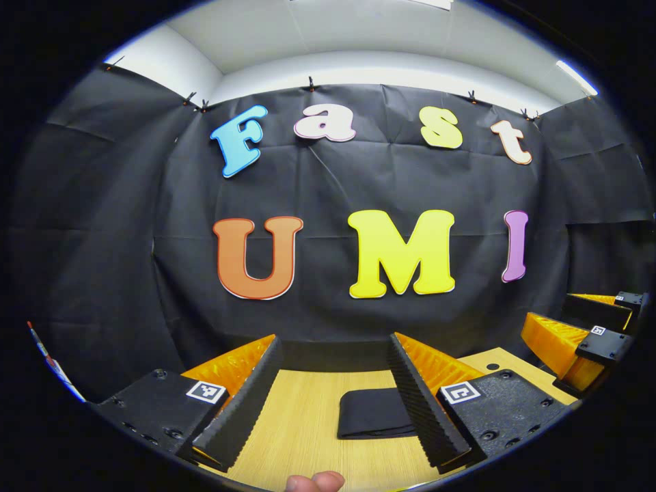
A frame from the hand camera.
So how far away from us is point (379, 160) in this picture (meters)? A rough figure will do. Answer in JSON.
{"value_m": 0.51}
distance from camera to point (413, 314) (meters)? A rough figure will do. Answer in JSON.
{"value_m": 0.51}
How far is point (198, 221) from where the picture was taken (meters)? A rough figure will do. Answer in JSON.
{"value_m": 0.54}
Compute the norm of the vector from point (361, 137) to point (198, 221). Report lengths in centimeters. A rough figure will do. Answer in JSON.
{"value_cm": 52}
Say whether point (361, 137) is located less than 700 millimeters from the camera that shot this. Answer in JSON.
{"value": true}
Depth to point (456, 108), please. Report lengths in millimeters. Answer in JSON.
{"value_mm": 500}
